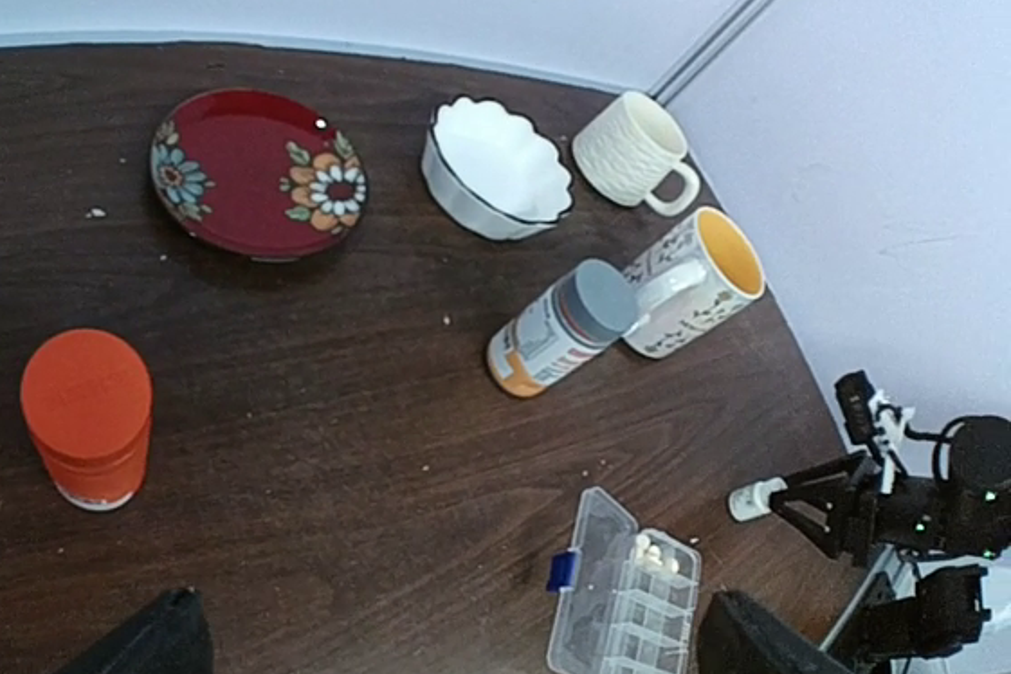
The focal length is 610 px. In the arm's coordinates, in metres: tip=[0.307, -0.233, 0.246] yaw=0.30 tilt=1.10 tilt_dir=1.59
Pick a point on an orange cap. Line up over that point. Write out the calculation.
Orange cap: at (87, 395)
Spot straight below the gripper: (239, 653)
Offset right in the image ≈ -0.088 m
Offset up in the image ≈ 0.077 m
Image right, in the arm's axes = (cos(yaw), sin(yaw)) = (cos(0.30), sin(0.30)) = (0.955, 0.296)
Image up, in the arm's axes = (-sin(yaw), cos(yaw)) = (-0.296, 0.955)
Move = offset right × image right + offset up × image up = -0.088 × (0.955, 0.296) + 0.077 × (-0.296, 0.955) = (-0.107, 0.047) m
New position = tip + move = (0.307, -0.233) + (-0.107, 0.047) = (0.200, -0.186) m
Length of the move = √((-0.107)² + 0.047²) = 0.117 m
Already lined up (within 0.02 m)? 0.117 ≥ 0.02, so no
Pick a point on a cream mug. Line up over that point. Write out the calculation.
Cream mug: at (700, 274)
Spot straight below the gripper: (239, 653)
Offset right in the image ≈ 0.271 m
Offset up in the image ≈ 0.265 m
Image right, in the arm's axes = (cos(yaw), sin(yaw)) = (cos(0.30), sin(0.30)) = (0.955, 0.296)
Image up, in the arm's axes = (-sin(yaw), cos(yaw)) = (-0.296, 0.955)
Move = offset right × image right + offset up × image up = 0.271 × (0.955, 0.296) + 0.265 × (-0.296, 0.955) = (0.180, 0.333) m
New position = tip + move = (0.307, -0.233) + (0.180, 0.333) = (0.487, 0.100) m
Length of the move = √(0.180² + 0.333²) = 0.379 m
Already lined up (within 0.02 m)? 0.379 ≥ 0.02, so no
